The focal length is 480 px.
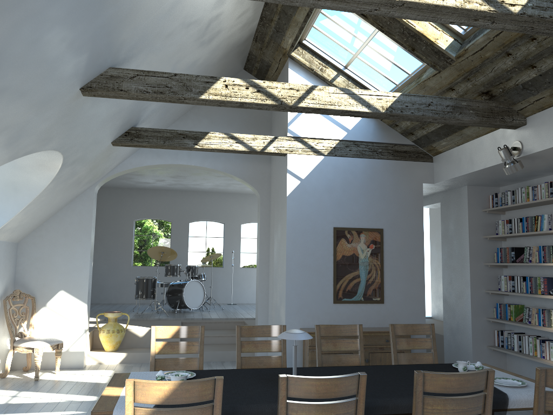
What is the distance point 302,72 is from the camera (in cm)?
685

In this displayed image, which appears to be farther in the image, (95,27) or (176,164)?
(176,164)

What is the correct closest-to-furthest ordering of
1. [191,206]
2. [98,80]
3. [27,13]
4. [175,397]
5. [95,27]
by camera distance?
1. [175,397]
2. [27,13]
3. [95,27]
4. [98,80]
5. [191,206]

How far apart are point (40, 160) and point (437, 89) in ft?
15.3

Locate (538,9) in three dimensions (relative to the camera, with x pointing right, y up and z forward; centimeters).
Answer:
(162, 122, 296)

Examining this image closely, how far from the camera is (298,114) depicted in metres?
6.76

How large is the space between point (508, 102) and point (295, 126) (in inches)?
108

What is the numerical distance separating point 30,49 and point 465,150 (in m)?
5.15

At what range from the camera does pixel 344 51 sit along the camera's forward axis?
6.50 meters

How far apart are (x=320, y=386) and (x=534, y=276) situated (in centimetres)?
521

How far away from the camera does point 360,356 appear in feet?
14.7

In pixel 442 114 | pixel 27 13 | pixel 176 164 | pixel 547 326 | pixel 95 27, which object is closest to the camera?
pixel 27 13

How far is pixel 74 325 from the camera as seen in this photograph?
23.2 ft

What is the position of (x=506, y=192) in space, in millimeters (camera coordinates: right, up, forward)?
(3270, 219, 6815)

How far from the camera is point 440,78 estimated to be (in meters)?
5.39

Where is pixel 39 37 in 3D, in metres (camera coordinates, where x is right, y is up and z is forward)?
(-1.61, 1.15, 3.24)

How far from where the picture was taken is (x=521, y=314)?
6.44 meters

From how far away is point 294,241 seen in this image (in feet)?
21.5

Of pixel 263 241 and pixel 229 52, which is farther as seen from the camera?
pixel 263 241

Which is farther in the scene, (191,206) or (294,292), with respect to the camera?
(191,206)

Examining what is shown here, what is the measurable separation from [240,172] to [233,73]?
63.4 inches

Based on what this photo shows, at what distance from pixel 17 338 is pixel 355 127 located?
5.74m

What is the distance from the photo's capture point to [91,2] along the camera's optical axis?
334cm
